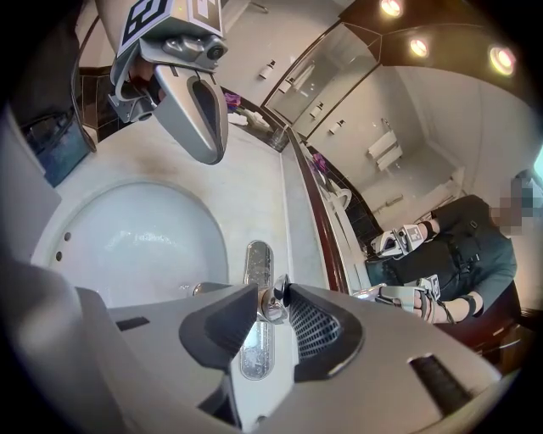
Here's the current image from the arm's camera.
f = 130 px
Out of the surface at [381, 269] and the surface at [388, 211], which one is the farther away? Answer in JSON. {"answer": "surface at [388, 211]"}
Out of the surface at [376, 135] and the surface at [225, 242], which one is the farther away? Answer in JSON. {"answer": "surface at [376, 135]"}
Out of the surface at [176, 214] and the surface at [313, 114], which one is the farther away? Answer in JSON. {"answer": "surface at [313, 114]"}
